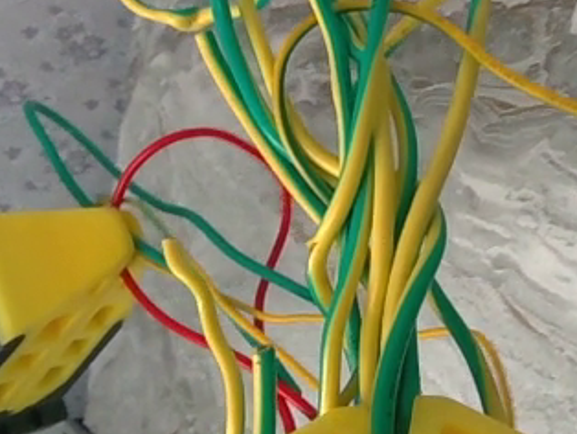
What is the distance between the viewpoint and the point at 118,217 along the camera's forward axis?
0.673 feet

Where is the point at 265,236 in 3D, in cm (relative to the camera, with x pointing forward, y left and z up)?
(42.7, 1.2, -1.1)

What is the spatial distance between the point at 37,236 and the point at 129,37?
599 millimetres

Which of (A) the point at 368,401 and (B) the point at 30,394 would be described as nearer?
(A) the point at 368,401

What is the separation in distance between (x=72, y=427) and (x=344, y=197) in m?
0.694

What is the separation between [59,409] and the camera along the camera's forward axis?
261mm

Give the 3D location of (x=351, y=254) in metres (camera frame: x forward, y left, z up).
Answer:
(0.096, -0.009, -0.005)

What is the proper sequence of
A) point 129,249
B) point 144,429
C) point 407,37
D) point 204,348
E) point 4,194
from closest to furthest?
point 129,249 < point 407,37 < point 204,348 < point 144,429 < point 4,194

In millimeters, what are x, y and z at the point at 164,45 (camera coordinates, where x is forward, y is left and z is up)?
(609, 102, 144)

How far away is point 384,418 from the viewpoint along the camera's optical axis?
84 mm

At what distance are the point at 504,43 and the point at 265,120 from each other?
19.5cm

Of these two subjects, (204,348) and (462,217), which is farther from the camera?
(204,348)

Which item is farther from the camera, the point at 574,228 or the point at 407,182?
the point at 574,228

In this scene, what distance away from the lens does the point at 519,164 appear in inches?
10.33

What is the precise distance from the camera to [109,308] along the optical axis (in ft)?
0.706

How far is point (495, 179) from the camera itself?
0.272m

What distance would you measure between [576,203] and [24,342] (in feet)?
0.574

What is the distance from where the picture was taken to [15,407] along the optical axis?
21.9 cm

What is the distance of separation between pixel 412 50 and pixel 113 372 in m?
0.430

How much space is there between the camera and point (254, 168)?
0.449m

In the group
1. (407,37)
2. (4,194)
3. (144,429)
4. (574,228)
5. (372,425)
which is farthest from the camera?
(4,194)

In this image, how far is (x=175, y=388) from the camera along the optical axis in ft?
1.707

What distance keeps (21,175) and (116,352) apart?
203 millimetres
